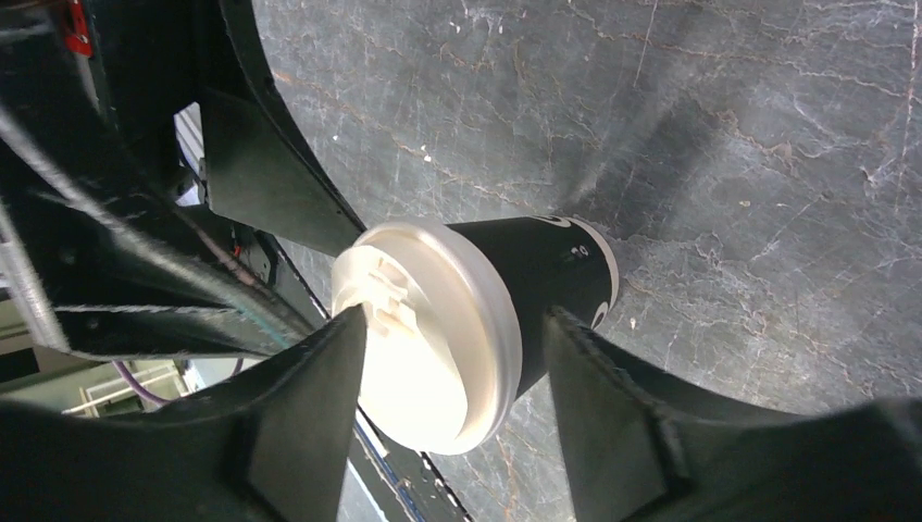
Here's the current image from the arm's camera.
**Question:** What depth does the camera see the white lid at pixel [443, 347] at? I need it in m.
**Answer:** about 0.14 m

